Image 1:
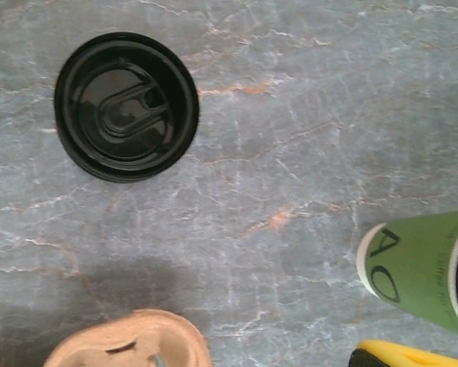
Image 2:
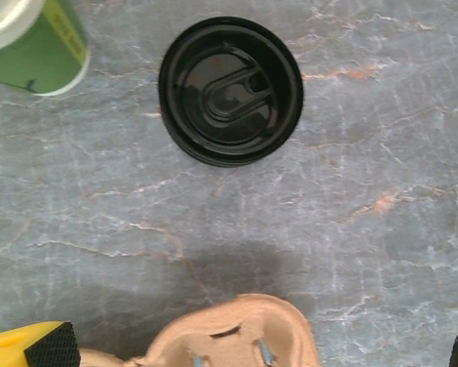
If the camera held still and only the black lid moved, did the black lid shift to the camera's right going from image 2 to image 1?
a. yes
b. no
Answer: b
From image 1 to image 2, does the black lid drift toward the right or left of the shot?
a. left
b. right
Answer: b
